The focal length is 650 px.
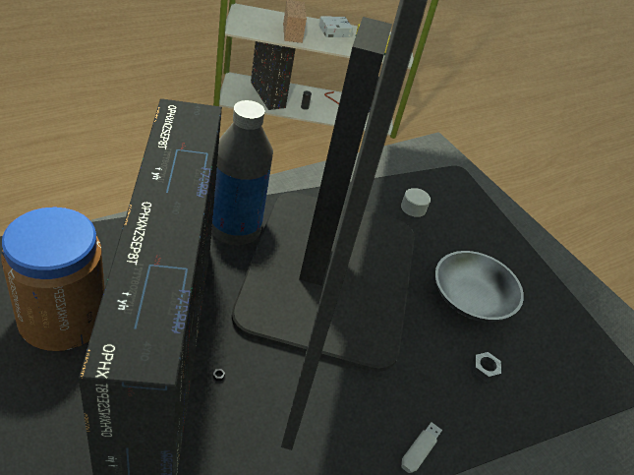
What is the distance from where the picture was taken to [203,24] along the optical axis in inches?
90.59

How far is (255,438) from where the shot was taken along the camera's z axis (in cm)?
55.7

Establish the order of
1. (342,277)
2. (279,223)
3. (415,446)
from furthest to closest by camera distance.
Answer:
(279,223), (415,446), (342,277)

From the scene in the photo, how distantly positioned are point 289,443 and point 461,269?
1.183 ft

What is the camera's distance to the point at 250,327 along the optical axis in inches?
24.66

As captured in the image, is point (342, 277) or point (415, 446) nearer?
point (342, 277)

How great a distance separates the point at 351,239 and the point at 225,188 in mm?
376

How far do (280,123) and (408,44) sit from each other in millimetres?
1741

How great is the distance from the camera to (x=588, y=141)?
217.8cm

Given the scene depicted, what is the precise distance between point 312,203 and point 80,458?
0.381 meters

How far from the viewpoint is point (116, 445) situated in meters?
0.419

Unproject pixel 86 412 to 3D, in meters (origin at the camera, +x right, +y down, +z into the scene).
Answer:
(-0.139, 0.106, 0.390)

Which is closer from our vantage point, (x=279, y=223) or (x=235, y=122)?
(x=235, y=122)

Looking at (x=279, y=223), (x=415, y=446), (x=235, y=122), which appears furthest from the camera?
(x=279, y=223)

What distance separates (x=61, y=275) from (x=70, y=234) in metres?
0.038

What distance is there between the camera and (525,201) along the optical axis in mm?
1883

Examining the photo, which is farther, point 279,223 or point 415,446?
point 279,223

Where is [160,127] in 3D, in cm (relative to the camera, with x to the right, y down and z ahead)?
(-13.0, -9.2, 53.9)

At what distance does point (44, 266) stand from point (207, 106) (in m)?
0.192

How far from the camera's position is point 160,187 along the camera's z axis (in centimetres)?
48.7

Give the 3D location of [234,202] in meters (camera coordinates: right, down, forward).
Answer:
(-0.086, -0.037, 0.671)

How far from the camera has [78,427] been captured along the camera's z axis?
0.536 meters

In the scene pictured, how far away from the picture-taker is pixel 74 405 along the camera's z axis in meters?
0.549
